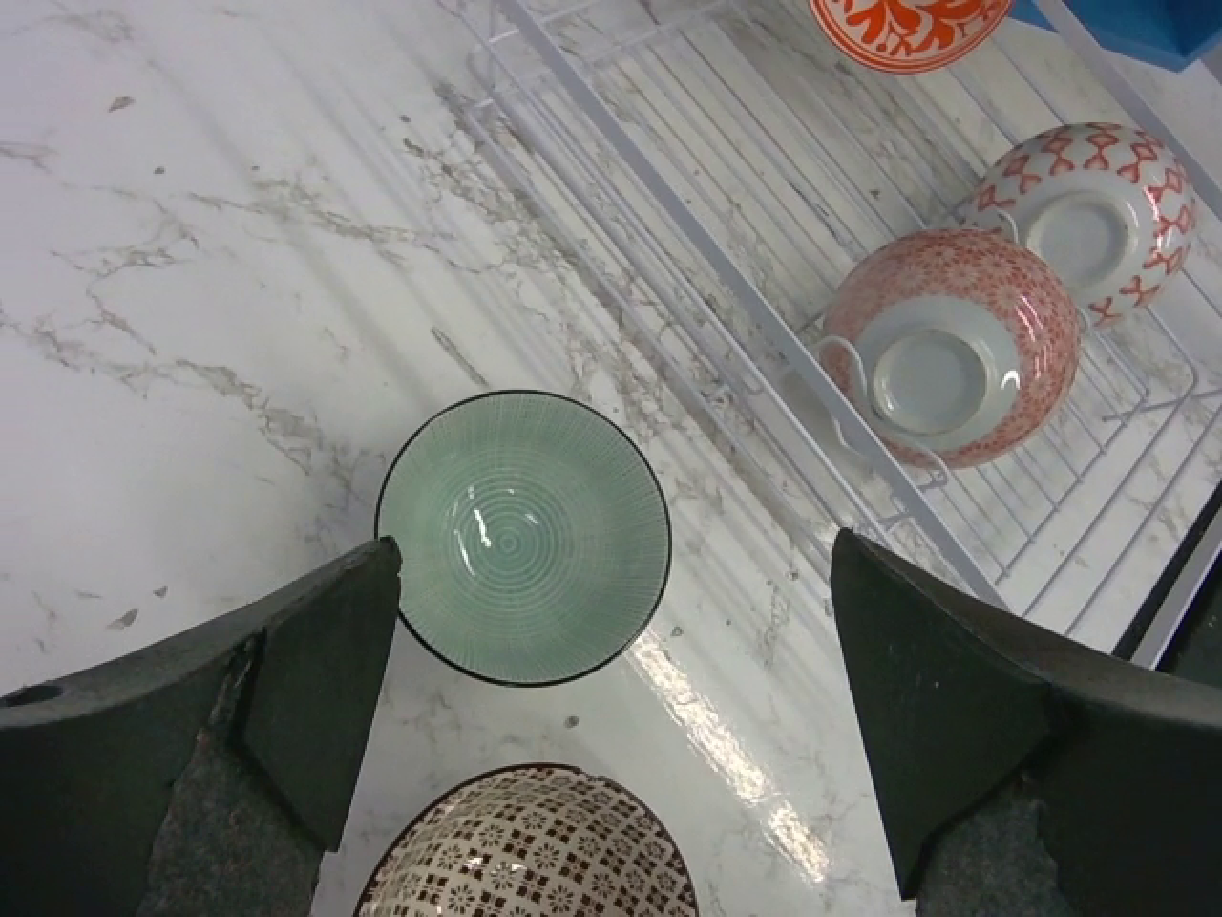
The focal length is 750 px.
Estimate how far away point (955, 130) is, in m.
0.531
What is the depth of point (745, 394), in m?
0.401
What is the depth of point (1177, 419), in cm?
51.6
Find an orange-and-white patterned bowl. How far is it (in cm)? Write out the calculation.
Position in the image: (961, 325)
Edges: (881, 248), (1030, 435)
Span in pixels = √((1030 - 881)² + (435 - 248)²) = 239 px
Actual span ≈ 10.6 cm
Depth = focal length × actual span / span in pixels = 750 × 10.6 / 239 = 33.3 cm
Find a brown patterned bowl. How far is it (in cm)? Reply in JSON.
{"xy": [531, 839], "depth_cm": 28.6}
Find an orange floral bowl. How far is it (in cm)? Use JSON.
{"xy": [892, 37], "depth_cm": 39.2}
